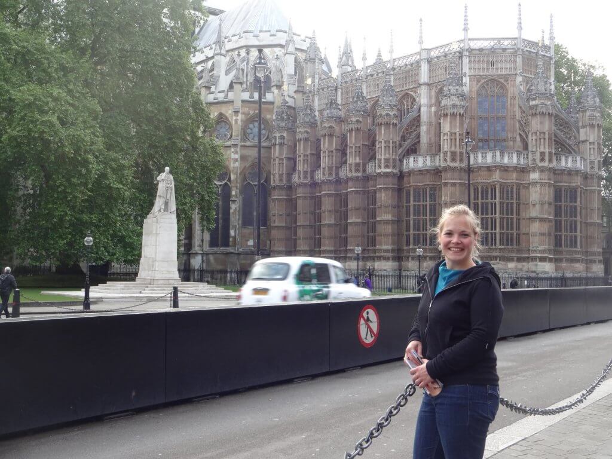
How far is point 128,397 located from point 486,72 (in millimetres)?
40317

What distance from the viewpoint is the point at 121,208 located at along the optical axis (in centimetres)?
2867

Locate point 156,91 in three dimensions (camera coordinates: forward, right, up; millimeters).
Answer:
(30203, -6583, 6082)

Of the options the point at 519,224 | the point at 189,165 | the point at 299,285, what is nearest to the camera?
the point at 299,285

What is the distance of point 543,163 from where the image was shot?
40125mm

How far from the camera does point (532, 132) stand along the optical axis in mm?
40719

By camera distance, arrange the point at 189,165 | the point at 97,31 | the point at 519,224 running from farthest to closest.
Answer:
the point at 519,224 > the point at 189,165 > the point at 97,31

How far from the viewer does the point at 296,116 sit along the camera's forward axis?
54.2 meters

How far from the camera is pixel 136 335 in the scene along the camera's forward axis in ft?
24.4

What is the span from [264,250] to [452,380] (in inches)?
1995

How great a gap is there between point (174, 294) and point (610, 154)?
145ft

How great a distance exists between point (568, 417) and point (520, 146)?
37927 millimetres

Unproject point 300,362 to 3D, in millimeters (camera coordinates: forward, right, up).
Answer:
(9656, -72, -1877)

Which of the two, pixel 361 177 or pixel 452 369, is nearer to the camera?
pixel 452 369

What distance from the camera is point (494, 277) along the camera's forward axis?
11.8 ft

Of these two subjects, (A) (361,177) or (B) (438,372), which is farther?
(A) (361,177)

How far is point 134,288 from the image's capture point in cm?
2519

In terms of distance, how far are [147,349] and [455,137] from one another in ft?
117

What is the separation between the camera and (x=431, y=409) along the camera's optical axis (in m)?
3.66

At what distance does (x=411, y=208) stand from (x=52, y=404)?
3733cm

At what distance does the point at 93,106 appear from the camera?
26703 mm

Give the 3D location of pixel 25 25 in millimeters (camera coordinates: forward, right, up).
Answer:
(28766, -11798, 8582)
